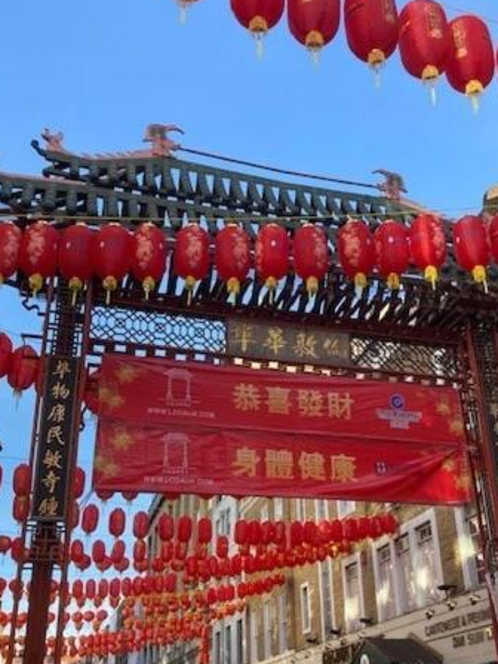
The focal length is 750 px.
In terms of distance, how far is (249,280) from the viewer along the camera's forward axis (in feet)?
32.8

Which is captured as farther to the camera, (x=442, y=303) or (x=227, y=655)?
(x=227, y=655)

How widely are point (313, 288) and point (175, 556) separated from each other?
12525mm

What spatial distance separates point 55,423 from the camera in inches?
343

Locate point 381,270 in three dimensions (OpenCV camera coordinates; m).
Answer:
(1.54, -0.71, 8.65)

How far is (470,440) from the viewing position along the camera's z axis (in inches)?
422

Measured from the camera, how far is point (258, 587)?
78.5ft

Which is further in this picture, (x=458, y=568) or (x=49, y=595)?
(x=458, y=568)

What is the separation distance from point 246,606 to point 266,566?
13779 mm

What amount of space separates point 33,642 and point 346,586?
16.4m

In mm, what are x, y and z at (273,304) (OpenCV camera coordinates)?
(344, -380, 10455)

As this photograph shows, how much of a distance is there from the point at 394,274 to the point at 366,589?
49.4ft

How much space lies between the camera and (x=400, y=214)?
11402mm

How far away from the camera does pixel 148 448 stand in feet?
30.9

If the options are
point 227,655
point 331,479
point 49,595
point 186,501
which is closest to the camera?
point 49,595

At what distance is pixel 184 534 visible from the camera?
17332mm

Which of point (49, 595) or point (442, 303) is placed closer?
point (49, 595)

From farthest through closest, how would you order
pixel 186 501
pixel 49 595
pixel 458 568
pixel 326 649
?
pixel 186 501 > pixel 326 649 > pixel 458 568 > pixel 49 595

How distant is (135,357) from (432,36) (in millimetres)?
5505

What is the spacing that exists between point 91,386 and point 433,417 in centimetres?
486

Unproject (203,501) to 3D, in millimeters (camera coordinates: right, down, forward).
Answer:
(-2358, 8875, 38970)

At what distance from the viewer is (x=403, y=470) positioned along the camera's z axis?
10.3 metres

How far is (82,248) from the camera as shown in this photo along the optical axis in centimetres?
867
